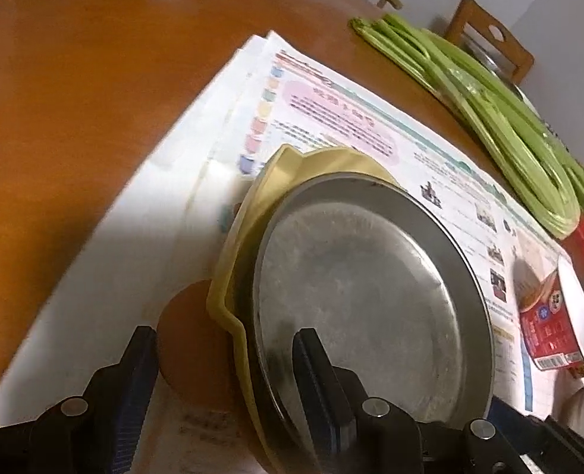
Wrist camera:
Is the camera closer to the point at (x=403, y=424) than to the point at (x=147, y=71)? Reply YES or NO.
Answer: YES
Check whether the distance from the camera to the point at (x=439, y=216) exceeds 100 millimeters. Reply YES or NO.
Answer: YES
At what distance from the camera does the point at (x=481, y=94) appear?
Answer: 393 millimeters
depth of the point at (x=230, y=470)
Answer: 119 millimeters
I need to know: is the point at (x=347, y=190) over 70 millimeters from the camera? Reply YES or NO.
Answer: YES
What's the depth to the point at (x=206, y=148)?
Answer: 193 millimeters
